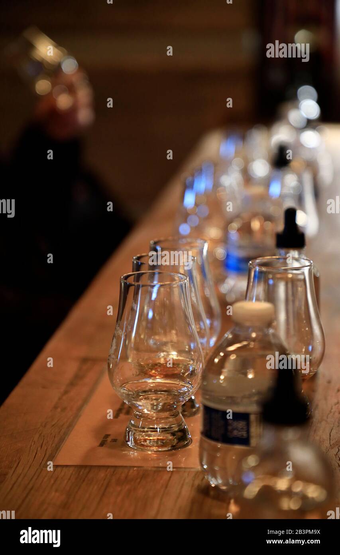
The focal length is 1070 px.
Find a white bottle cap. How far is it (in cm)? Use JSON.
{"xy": [253, 313], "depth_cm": 65.2}
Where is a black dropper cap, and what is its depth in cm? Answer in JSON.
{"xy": [286, 401], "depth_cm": 58.1}
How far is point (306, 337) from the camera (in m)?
0.814
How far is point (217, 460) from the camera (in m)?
0.668
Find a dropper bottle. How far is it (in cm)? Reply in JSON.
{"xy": [285, 462], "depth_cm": 59.5}
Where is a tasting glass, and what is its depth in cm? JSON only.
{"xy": [156, 358], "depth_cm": 74.0}
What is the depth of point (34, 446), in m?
0.747
